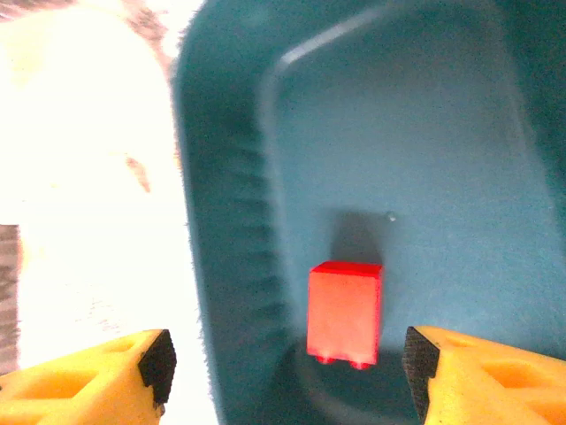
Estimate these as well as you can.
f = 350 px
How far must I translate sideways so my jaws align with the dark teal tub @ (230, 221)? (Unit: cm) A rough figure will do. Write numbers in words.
left by three centimetres
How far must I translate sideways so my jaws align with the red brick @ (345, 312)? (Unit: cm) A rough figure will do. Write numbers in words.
right by three centimetres
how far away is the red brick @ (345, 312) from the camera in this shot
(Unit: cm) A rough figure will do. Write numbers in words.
sixteen centimetres
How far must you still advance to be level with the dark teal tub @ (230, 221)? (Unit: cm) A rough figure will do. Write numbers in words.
ten centimetres
